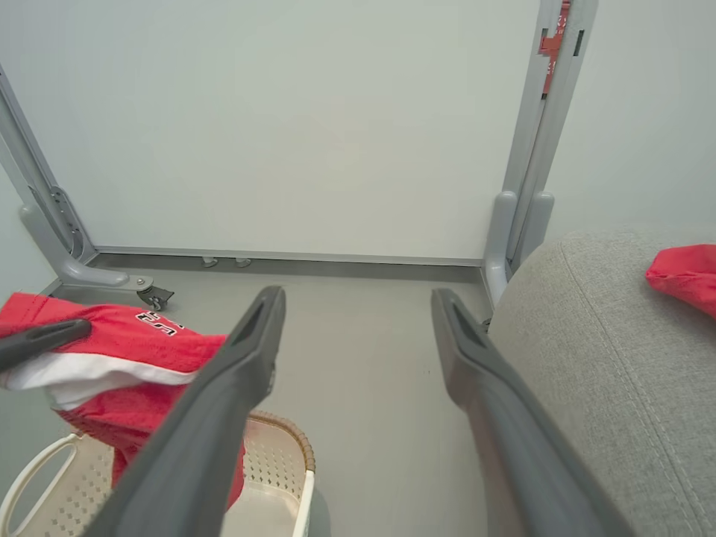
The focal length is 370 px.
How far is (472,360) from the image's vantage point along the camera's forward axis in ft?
0.270

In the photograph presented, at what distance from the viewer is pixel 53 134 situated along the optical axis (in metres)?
0.713

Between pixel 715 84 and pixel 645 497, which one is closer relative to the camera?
pixel 645 497

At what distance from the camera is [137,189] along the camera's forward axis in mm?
772

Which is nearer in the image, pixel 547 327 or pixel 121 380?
pixel 121 380

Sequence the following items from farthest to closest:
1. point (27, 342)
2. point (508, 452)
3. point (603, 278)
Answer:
point (603, 278)
point (27, 342)
point (508, 452)

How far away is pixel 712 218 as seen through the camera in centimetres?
68.2

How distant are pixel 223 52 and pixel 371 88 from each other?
25.6 cm

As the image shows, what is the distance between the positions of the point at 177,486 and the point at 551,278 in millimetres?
382

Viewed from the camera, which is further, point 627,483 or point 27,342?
point 627,483

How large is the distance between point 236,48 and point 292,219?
0.328m

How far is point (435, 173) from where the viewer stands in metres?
0.692

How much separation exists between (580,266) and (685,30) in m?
0.473

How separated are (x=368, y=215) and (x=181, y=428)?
0.709 metres

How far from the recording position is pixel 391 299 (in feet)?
2.643

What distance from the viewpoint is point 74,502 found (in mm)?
400

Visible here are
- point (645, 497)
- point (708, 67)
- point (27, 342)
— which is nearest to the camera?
point (27, 342)

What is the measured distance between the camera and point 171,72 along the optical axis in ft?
2.049

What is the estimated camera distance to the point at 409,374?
64.7 cm

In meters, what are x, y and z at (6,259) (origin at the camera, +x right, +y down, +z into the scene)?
(-0.666, -0.018, 0.648)

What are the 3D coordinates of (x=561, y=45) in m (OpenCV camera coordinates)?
(0.311, -0.340, 0.559)

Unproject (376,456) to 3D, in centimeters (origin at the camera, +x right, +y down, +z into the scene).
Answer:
(2.6, 27.4, 53.3)

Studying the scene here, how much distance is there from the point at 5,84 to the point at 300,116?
0.584m
